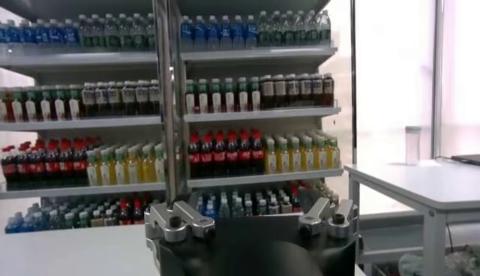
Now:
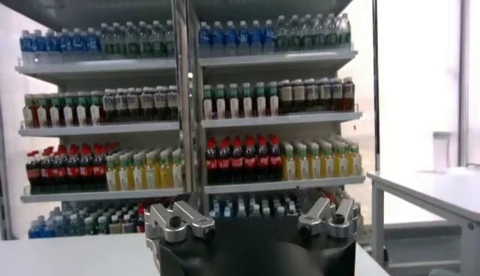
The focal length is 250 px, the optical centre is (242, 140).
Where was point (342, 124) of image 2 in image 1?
[322, 118]
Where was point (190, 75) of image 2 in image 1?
[172, 69]
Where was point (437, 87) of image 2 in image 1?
[413, 83]
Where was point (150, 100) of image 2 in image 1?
[131, 94]
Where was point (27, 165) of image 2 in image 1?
[2, 160]
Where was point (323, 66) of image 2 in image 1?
[304, 62]
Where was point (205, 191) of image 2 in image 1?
[188, 185]
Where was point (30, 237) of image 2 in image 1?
[7, 232]
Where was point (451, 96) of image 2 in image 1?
[425, 92]
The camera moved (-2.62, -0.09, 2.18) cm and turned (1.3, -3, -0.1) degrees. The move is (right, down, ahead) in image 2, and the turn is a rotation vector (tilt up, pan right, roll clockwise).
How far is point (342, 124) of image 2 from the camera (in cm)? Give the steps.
In image 1: (322, 118)
Lens distortion: small
Corrected for the turn = (322, 118) rotated by (-1.3, 3, 0.1) degrees = (337, 124)
Disparity in x = 337 - 342 = -5 px, too small to triangulate
Depth ≈ 169.2 cm
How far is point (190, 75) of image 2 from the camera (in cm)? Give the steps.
In image 1: (172, 69)
Lens distortion: small
Corrected for the turn = (172, 69) rotated by (-1.3, 3, 0.1) degrees = (186, 76)
Disparity in x = 186 - 190 = -4 px, too small to triangulate
Depth ≈ 121.6 cm
